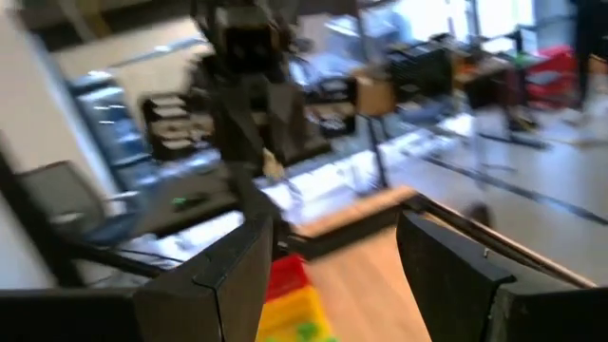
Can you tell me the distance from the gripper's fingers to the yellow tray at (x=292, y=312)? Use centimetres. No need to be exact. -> About 44 centimetres straight-line.
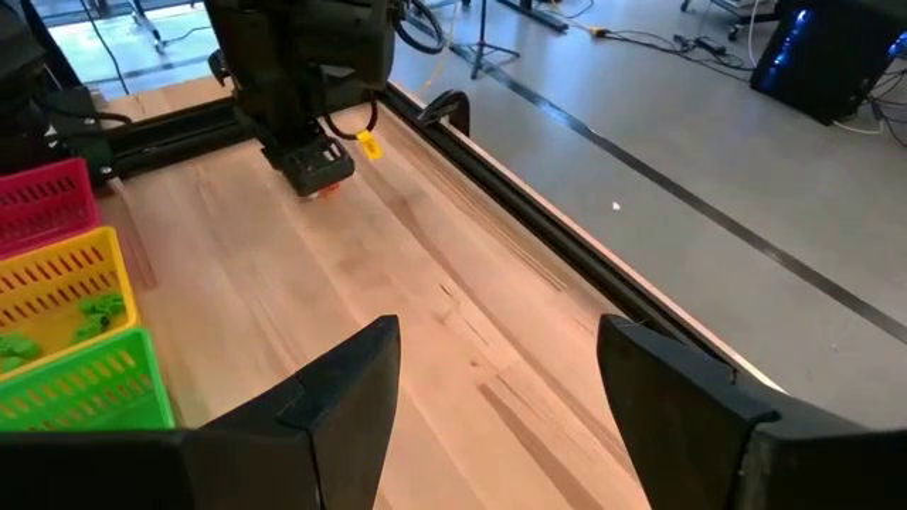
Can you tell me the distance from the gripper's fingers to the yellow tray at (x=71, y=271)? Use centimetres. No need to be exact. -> About 40 centimetres straight-line.
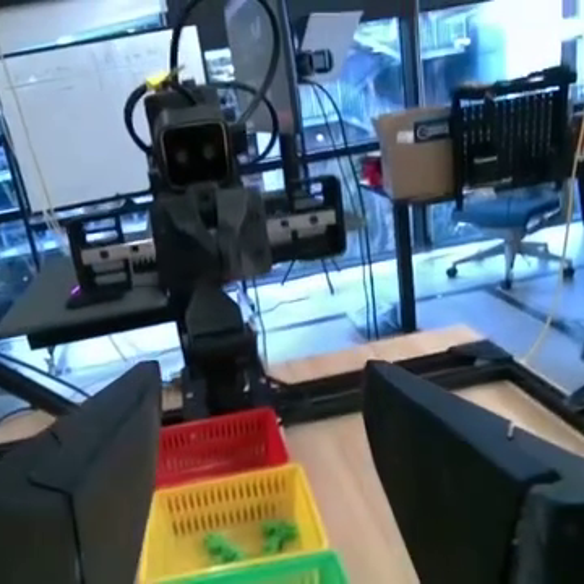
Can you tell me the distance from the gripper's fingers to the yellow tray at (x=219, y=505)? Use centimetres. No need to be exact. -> About 45 centimetres straight-line.
